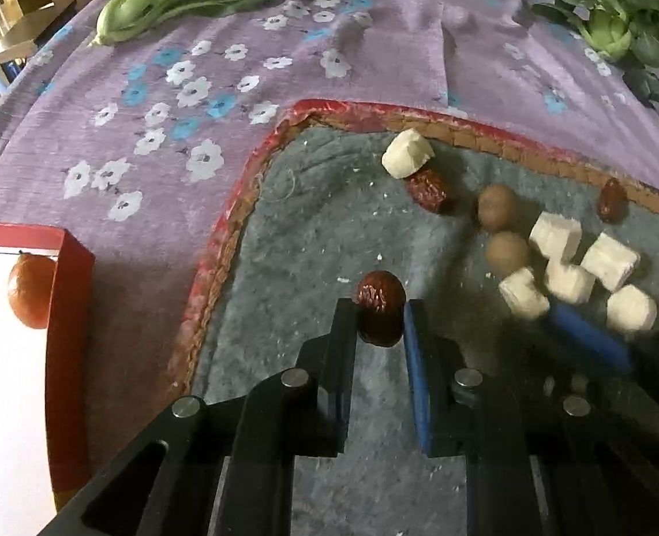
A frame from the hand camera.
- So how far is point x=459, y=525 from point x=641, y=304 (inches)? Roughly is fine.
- ~6 inches.
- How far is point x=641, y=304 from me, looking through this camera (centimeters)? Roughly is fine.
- ~14 centimeters.
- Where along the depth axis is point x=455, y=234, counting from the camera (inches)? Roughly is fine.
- ~7 inches.
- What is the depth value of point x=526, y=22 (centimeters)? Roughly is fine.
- ~26 centimeters.
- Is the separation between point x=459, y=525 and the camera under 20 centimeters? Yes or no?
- Yes.
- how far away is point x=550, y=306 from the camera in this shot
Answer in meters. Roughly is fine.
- ~0.15 meters.
